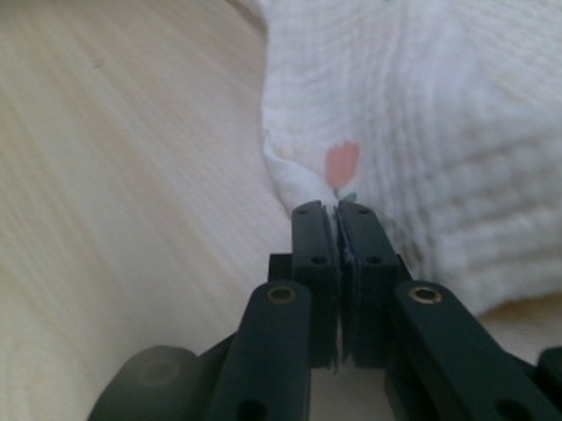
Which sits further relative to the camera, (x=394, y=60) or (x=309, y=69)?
(x=309, y=69)

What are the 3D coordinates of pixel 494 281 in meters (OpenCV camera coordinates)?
(0.047, 0.016, 0.082)

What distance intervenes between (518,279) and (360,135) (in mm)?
55

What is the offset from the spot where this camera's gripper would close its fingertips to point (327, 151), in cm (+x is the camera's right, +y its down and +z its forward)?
(0.1, -2.4, 0.1)

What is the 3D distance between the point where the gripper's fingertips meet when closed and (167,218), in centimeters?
5.6

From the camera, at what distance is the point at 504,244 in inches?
3.27

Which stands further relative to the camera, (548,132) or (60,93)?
(60,93)

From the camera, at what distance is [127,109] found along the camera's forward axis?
162 mm

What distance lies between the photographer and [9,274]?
0.447 ft

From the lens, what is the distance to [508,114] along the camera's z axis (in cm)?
9.0

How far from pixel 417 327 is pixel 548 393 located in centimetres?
2.0

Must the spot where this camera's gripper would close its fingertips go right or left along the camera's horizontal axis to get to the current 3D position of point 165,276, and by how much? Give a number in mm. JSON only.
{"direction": "left", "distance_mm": 50}

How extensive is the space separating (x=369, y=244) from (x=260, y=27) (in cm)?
12.7

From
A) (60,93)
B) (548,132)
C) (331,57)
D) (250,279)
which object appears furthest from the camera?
(60,93)

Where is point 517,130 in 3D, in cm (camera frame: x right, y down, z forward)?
(5.6, -1.9, 8.7)

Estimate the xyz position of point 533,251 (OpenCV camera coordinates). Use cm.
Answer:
(5.5, 0.9, 8.1)

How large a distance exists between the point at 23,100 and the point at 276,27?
12.2cm

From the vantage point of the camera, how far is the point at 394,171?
0.10m

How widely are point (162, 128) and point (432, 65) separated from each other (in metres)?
0.10

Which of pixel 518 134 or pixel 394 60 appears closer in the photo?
pixel 518 134

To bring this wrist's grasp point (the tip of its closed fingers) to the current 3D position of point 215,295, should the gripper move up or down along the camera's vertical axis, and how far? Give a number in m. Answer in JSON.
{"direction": "down", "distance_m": 0.019}

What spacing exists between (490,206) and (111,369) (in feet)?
0.37

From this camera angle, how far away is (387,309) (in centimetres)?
7.4

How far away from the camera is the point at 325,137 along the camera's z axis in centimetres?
11.6

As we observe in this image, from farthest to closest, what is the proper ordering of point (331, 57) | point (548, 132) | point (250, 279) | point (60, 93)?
point (60, 93)
point (331, 57)
point (250, 279)
point (548, 132)

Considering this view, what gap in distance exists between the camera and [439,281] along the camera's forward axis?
0.285 feet

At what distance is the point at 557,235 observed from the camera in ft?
0.26
